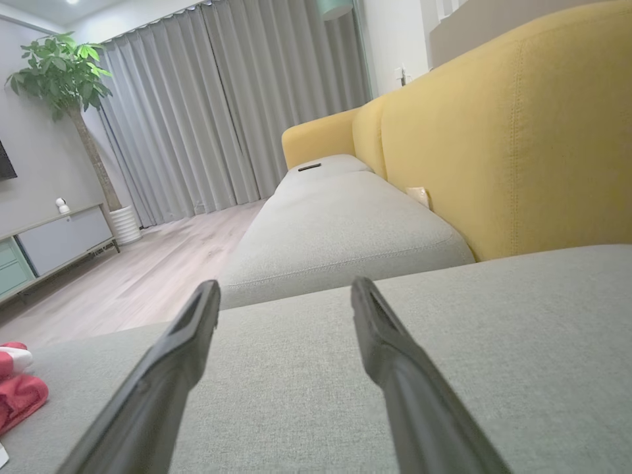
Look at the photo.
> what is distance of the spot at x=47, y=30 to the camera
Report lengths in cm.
308.0 centimetres
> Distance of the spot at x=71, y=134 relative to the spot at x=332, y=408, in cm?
397.0 centimetres
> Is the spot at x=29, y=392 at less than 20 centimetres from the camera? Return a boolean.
false
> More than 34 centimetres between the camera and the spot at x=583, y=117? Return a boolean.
true
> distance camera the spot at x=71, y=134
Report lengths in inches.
122.2 inches
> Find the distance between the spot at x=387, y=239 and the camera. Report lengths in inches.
27.3 inches
